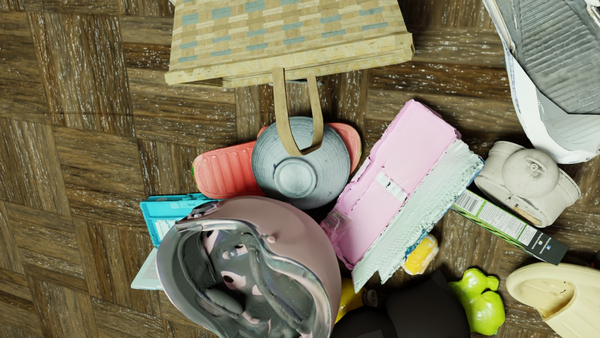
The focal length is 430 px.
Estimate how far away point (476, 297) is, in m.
0.59
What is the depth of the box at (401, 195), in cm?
53.7
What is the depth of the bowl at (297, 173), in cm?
56.5
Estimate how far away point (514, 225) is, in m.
0.52
